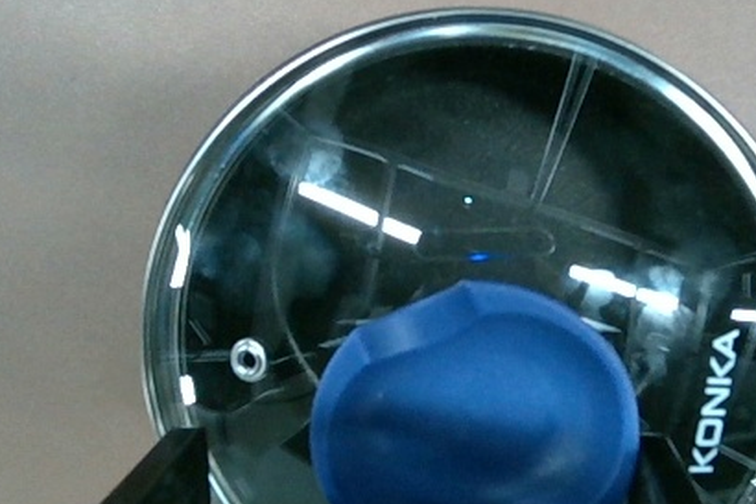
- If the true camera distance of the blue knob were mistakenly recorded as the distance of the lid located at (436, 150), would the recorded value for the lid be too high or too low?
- Too low.
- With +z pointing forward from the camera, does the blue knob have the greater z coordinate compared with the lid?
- No.
